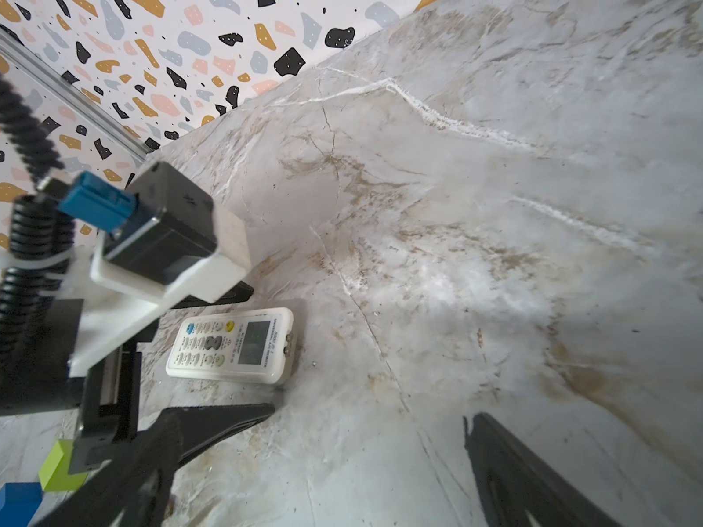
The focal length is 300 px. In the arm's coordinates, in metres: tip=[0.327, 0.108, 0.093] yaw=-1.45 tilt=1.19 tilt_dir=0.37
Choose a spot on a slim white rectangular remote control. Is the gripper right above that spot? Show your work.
Slim white rectangular remote control: pixel (227, 346)
Going straight down, the gripper lands at: (406, 455)
Offset right in the picture ≈ -0.120 m
Offset up in the picture ≈ 0.072 m
Picture right, in the arm's axes = (cos(yaw), sin(yaw)) = (cos(-1.45), sin(-1.45)) = (0.121, -0.993)
Picture up, in the arm's axes = (-sin(yaw), cos(yaw)) = (0.993, 0.121)
Move = offset right × picture right + offset up × picture up = -0.120 × (0.121, -0.993) + 0.072 × (0.993, 0.121) = (0.057, 0.128) m
Goal = tip + move = (0.327, 0.108) + (0.057, 0.128) = (0.384, 0.236) m
Distance to move = √(0.057² + 0.128²) = 0.140 m
Lined up (within 0.02 m)? 0.140 ≥ 0.02, so no
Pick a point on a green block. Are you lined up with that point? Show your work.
Green block: pixel (55, 478)
Going straight down, the gripper lands at: (406, 455)
Offset right in the picture ≈ -0.321 m
Offset up in the picture ≈ 0.001 m
Picture right, in the arm's axes = (cos(yaw), sin(yaw)) = (cos(-1.45), sin(-1.45)) = (0.121, -0.993)
Picture up, in the arm's axes = (-sin(yaw), cos(yaw)) = (0.993, 0.121)
Move = offset right × picture right + offset up × picture up = -0.321 × (0.121, -0.993) + 0.001 × (0.993, 0.121) = (-0.038, 0.319) m
Goal = tip + move = (0.327, 0.108) + (-0.038, 0.319) = (0.289, 0.427) m
Distance to move = √((-0.038)² + 0.319²) = 0.321 m
Lined up (within 0.02 m)? 0.321 ≥ 0.02, so no
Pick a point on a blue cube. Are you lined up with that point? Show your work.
Blue cube: pixel (11, 511)
Going straight down, the gripper lands at: (406, 455)
Offset right in the picture ≈ -0.401 m
Offset up in the picture ≈ -0.022 m
Picture right, in the arm's axes = (cos(yaw), sin(yaw)) = (cos(-1.45), sin(-1.45)) = (0.121, -0.993)
Picture up, in the arm's axes = (-sin(yaw), cos(yaw)) = (0.993, 0.121)
Move = offset right × picture right + offset up × picture up = -0.401 × (0.121, -0.993) + (-0.022) × (0.993, 0.121) = (-0.070, 0.396) m
Goal = tip + move = (0.327, 0.108) + (-0.070, 0.396) = (0.257, 0.504) m
Distance to move = √((-0.070)² + 0.396²) = 0.402 m
Lined up (within 0.02 m)? 0.402 ≥ 0.02, so no
